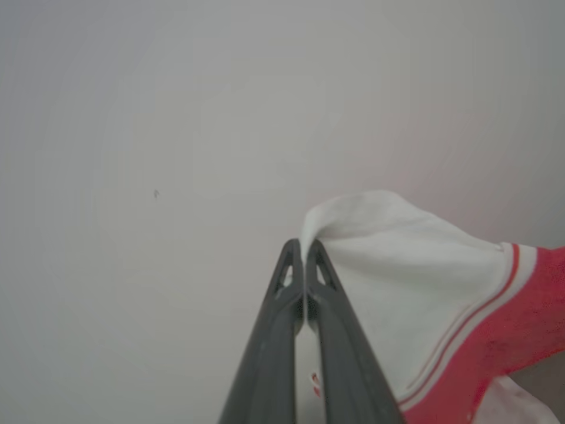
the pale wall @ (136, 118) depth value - 339 mm
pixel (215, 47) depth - 333 mm
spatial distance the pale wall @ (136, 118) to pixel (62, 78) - 85 mm
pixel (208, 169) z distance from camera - 368 mm
